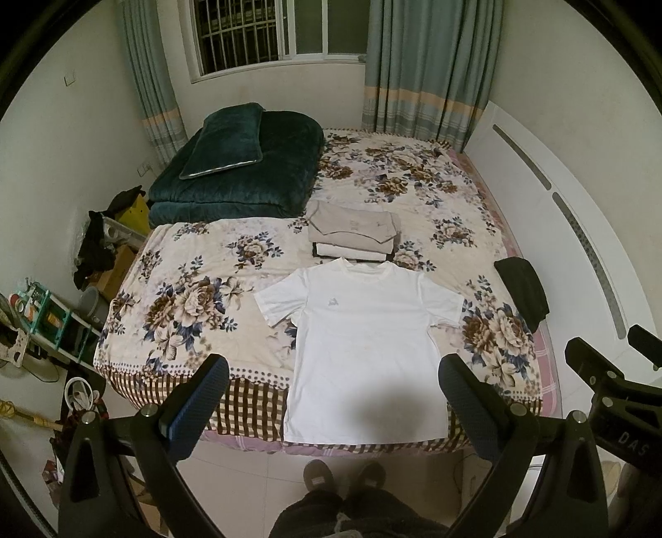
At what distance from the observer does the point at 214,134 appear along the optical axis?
105.5 centimetres

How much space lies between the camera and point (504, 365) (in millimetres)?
686

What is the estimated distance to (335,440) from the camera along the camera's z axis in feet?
1.901

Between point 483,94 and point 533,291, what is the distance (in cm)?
146.6

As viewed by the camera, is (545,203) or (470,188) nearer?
(545,203)

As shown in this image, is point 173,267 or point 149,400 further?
point 173,267

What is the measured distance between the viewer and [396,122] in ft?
5.263

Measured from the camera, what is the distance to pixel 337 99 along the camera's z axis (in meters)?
1.533

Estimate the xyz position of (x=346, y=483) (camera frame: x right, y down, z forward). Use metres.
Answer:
(0.054, 0.912, 0.832)

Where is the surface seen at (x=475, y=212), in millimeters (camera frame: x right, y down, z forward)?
(717, -322, 1107)

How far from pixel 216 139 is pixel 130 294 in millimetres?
843

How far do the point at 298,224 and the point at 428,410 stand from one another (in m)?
0.848

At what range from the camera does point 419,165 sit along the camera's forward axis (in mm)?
1318

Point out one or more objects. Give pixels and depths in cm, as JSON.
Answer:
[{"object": "white T-shirt", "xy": [368, 343], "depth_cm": 74.0}, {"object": "green quilt", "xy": [239, 173], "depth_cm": 100.9}, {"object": "bed", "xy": [194, 264], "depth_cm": 90.4}, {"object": "dark garment", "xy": [521, 289], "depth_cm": 82.7}]

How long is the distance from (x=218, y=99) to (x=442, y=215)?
73.76 inches

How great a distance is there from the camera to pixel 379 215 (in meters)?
0.893

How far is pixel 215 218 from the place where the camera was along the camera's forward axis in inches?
41.54

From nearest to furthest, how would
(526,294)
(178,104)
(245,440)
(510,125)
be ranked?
(245,440) < (526,294) < (510,125) < (178,104)
